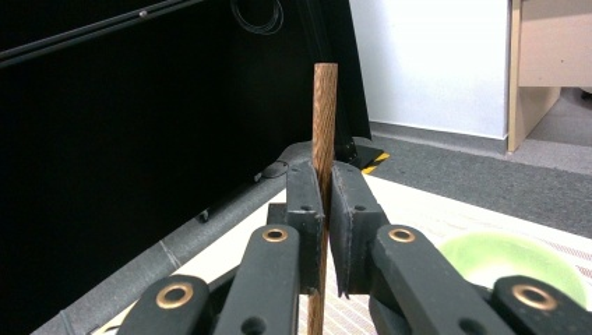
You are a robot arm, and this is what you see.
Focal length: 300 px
Along the optical axis, pixel <27, 282> lies beyond pixel <346, 285> by 107 centimetres.
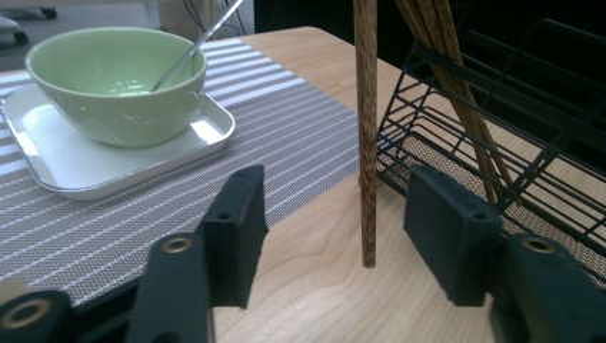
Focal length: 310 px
Along the optical axis, pixel <76, 53> lies beyond pixel <382, 326> by 6 centimetres.
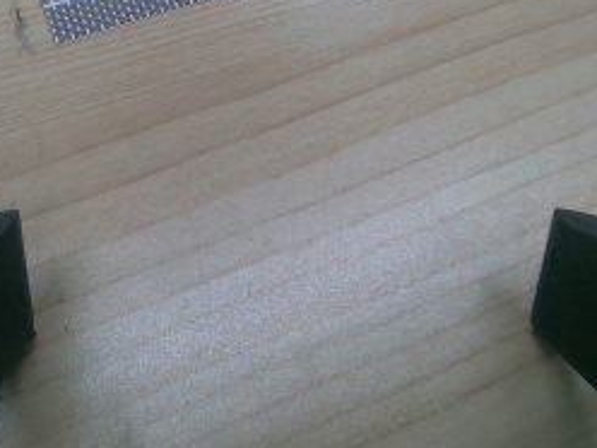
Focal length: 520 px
Along the optical axis, pixel <388, 97> lies beyond pixel <215, 386> by 3 centimetres.
